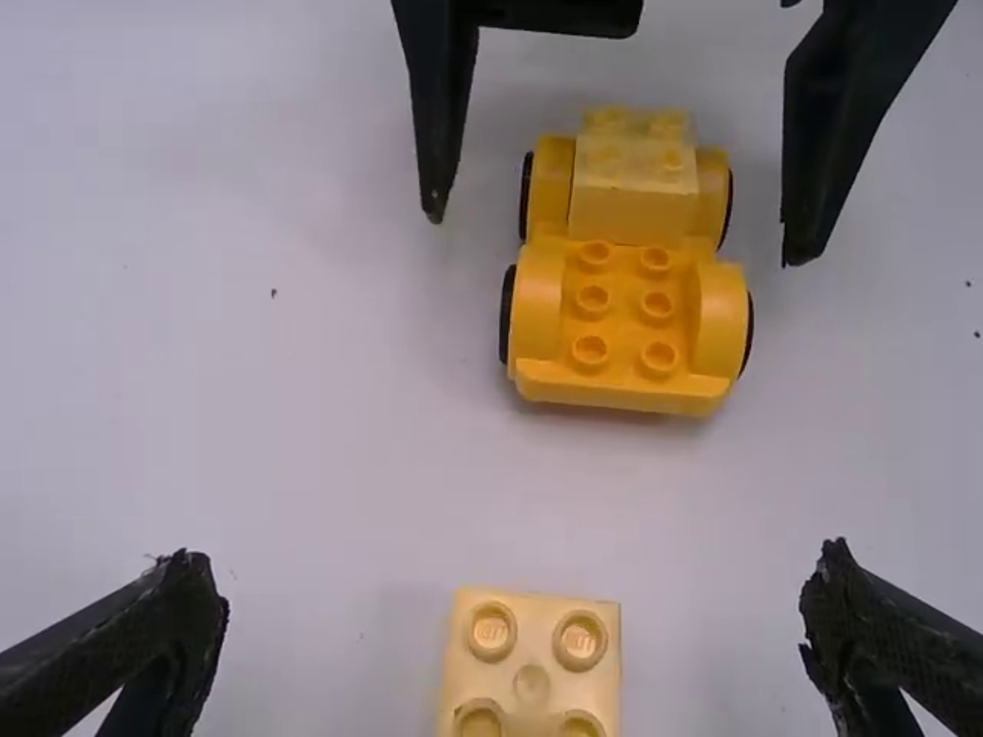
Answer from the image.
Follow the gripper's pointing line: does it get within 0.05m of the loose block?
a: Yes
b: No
a
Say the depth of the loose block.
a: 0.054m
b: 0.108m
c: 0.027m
b
